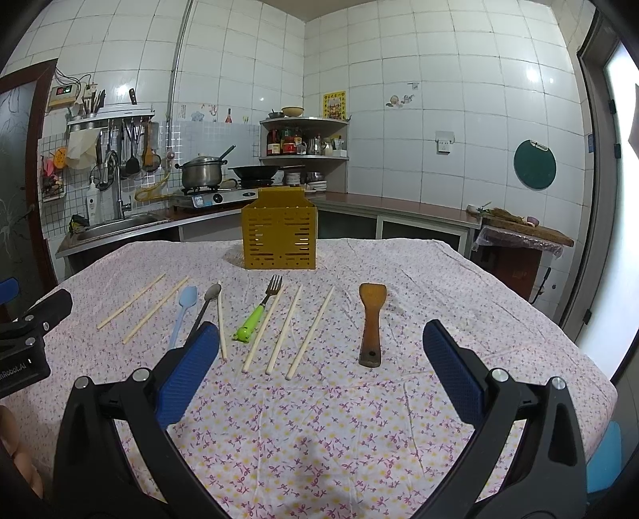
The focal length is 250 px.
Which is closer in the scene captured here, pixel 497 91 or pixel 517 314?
pixel 517 314

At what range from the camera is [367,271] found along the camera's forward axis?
1.655 feet

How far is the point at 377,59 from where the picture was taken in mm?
1552

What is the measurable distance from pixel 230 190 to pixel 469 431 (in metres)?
1.439

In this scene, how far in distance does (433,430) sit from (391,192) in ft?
6.165

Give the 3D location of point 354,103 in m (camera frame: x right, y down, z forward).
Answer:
(0.307, -1.292, 1.820)

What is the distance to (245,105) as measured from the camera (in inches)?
65.85

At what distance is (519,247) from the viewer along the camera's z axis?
3.329 feet

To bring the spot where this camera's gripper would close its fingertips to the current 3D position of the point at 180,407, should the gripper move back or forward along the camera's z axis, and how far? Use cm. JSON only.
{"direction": "back", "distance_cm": 6.6}

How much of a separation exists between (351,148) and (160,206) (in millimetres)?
1568

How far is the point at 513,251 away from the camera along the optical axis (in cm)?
104.9

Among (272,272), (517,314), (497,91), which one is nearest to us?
(517,314)

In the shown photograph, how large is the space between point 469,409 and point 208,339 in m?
0.103

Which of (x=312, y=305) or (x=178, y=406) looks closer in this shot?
(x=178, y=406)

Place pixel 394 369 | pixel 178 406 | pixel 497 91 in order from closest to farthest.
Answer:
1. pixel 178 406
2. pixel 394 369
3. pixel 497 91

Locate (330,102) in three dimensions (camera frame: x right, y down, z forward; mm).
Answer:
(108, -1386, 1948)

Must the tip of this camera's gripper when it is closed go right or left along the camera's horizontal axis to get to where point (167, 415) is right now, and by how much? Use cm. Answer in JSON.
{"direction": "left", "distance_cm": 4.9}

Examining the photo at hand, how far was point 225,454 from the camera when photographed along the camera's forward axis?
13.9cm

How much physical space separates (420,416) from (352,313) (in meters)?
0.192

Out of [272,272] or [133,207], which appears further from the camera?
[133,207]

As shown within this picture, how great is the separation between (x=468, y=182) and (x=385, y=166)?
0.675 meters

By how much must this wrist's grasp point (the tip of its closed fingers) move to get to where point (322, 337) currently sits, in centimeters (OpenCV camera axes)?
(0.3, 7.0, 17.4)

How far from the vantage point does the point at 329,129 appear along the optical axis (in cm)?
197.6

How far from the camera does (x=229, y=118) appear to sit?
1599 millimetres

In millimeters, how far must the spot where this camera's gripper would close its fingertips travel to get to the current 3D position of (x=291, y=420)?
126

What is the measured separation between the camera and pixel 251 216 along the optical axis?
47.8 cm

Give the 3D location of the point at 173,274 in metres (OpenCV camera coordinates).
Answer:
(-0.306, 0.043, 0.456)
